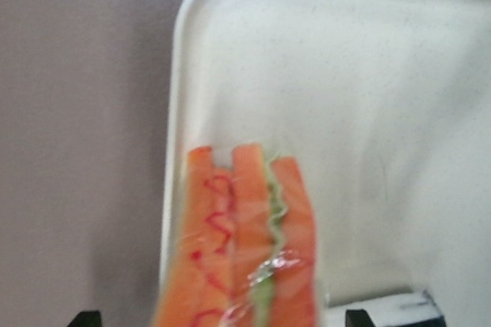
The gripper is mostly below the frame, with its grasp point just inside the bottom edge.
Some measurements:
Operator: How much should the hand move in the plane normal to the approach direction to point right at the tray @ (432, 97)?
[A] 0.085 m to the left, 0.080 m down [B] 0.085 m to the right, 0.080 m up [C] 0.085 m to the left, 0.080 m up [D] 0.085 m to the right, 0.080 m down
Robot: B
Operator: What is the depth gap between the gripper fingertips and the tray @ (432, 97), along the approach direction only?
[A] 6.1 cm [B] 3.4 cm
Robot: B
